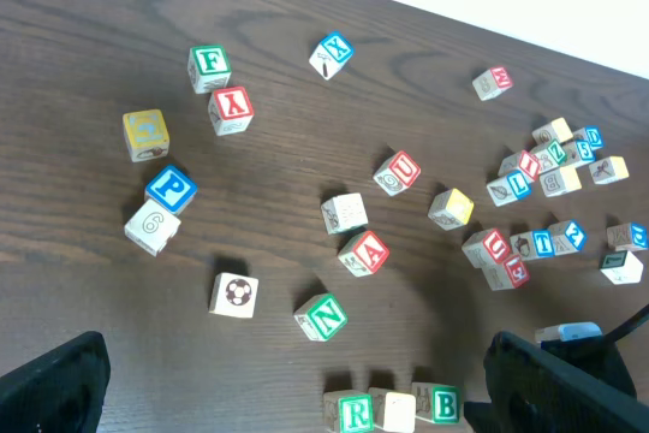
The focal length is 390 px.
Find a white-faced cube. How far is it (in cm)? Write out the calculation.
Location: (153, 224)
Endpoints: (138, 243), (165, 210)
Size in pixels = √((165 − 138)² + (243 − 210)²) = 43 px
Actual size ≈ 3.2 cm
Depth = focal length × actual size / size in pixels = 390 × 3.2 / 43 = 29.0 cm
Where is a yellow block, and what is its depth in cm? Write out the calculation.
Location: (144, 128)
Endpoints: (126, 132), (165, 126)
Size in pixels = √((165 − 126)² + (132 − 126)²) = 39 px
Actual size ≈ 3.0 cm
Depth = focal length × actual size / size in pixels = 390 × 3.0 / 39 = 30.0 cm
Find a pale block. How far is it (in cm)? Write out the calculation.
Location: (236, 288)
Endpoints: (213, 291), (255, 300)
Size in pixels = √((255 − 213)² + (300 − 291)²) = 43 px
Actual size ≈ 3.3 cm
Depth = focal length × actual size / size in pixels = 390 × 3.3 / 43 = 29.9 cm
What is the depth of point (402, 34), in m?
0.494
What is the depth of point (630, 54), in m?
0.636
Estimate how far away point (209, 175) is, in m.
0.354
